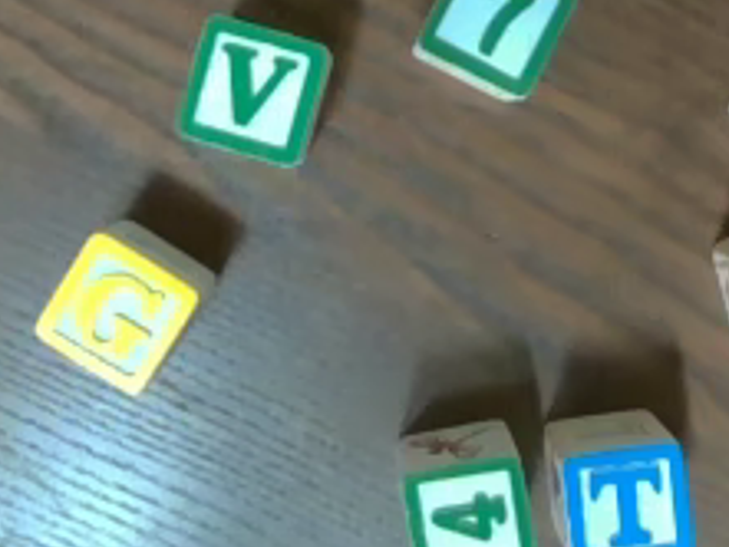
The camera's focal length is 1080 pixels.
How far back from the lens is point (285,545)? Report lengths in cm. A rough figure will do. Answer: 30 cm
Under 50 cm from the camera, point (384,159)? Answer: yep
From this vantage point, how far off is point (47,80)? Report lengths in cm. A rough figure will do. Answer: 28 cm
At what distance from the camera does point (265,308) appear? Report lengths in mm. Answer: 293 mm
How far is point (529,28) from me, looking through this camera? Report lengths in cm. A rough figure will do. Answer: 25 cm
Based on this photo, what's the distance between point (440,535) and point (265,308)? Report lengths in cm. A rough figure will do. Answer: 8 cm
